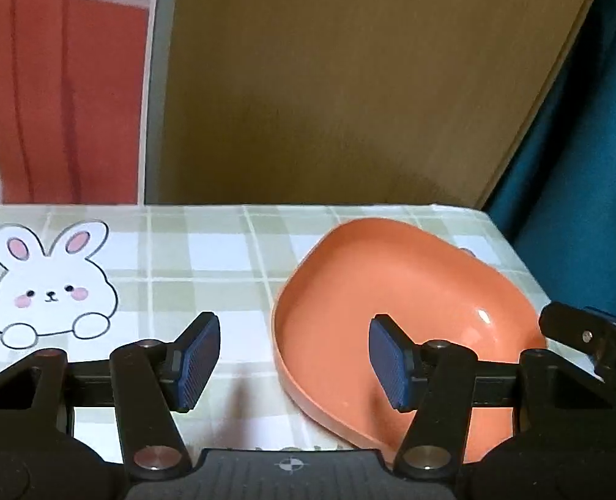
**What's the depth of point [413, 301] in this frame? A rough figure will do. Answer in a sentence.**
The distance from the camera to point [413, 301] is 11 in.

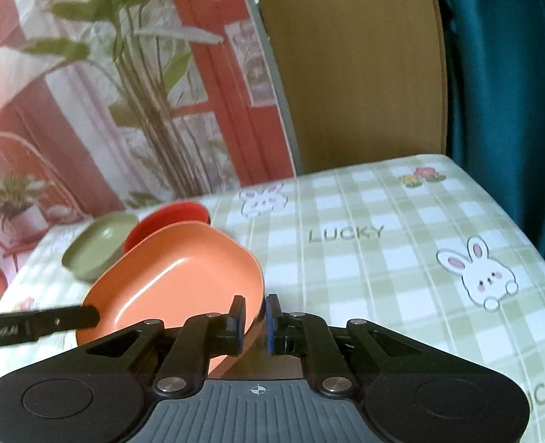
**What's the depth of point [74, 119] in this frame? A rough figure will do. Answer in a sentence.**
The distance from the camera to point [74, 119] is 16 in.

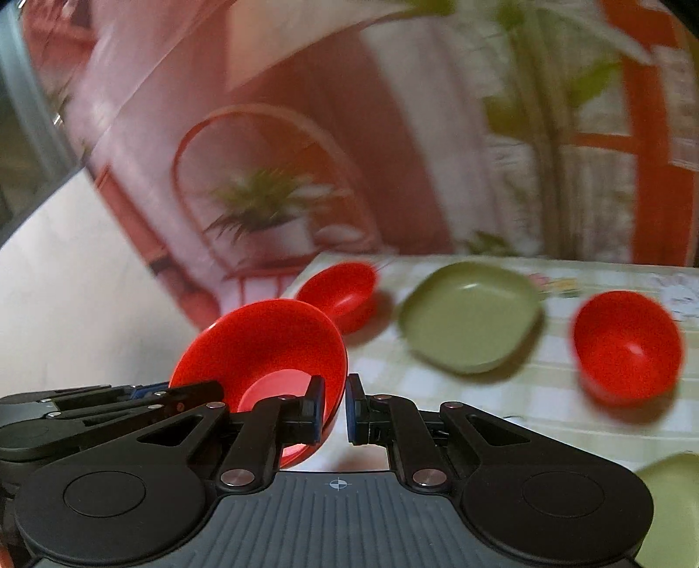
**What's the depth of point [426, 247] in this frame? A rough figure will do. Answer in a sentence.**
The distance from the camera to point [426, 247] is 20 in.

